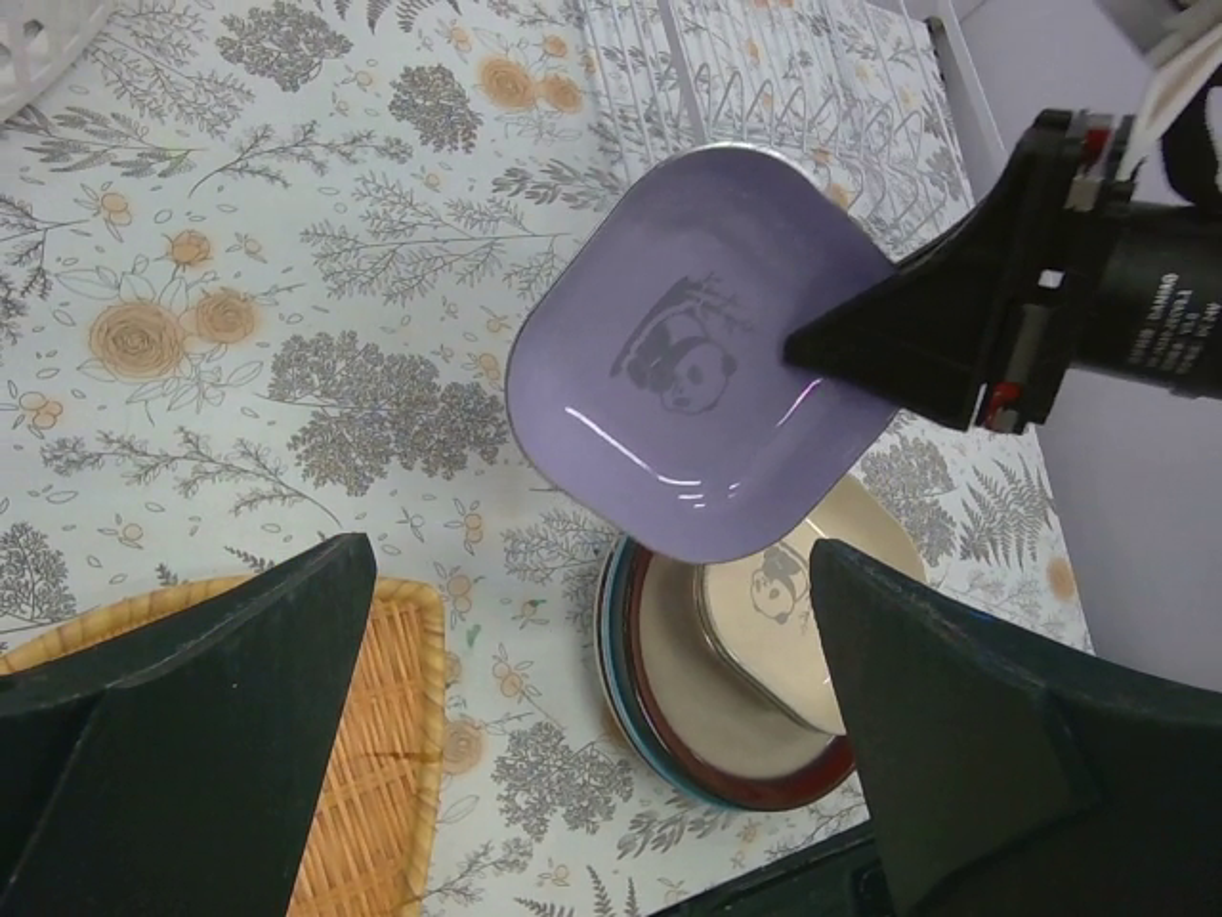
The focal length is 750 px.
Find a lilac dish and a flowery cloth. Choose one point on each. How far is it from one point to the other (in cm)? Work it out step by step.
Lilac dish: pixel (659, 409), depth ≈ 32.6 cm
Flowery cloth: pixel (291, 220), depth ≈ 40.6 cm
Difference in the image plane ≈ 22.3 cm
Depth difference = 40.6 − 32.6 = 8.0 cm
Straight-line distance = √(difference in the image plane² + depth difference²) = √(22.3² + 8.0²) = 23.7 cm
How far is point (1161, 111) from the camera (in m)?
0.204
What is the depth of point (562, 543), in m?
0.441
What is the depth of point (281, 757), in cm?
10.8
